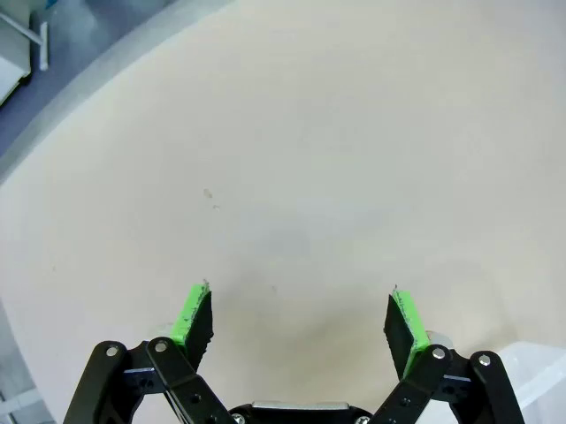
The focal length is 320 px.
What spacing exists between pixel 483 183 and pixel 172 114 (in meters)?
0.275

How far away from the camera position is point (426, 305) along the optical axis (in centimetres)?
22.2

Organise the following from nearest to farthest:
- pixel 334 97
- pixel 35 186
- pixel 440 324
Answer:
pixel 440 324 → pixel 334 97 → pixel 35 186

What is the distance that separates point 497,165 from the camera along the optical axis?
0.737 ft

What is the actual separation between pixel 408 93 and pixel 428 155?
2.21 inches

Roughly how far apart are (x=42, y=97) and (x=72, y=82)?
20.9cm

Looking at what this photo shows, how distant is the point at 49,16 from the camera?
119.8 cm

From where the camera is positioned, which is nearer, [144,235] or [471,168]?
[471,168]

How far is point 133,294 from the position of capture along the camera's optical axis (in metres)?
0.257

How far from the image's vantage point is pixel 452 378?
8.4 cm

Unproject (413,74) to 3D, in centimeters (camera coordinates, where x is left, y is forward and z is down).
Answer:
(-11.3, 24.3, -12.3)

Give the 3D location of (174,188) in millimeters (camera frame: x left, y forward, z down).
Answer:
(92, 261, -24)

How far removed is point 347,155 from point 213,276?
14.2 centimetres

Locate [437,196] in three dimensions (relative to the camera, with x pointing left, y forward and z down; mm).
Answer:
(-120, 230, -16)

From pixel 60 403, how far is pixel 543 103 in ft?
1.979

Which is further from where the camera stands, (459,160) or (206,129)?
(206,129)

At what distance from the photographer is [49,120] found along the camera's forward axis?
107.8cm

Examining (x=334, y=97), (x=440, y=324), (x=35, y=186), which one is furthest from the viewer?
(x=35, y=186)

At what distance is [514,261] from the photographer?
21.4 centimetres

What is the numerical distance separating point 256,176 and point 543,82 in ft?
0.987

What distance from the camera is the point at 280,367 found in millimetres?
232

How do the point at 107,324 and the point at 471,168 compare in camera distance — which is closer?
the point at 471,168

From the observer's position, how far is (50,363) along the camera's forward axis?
0.265 meters
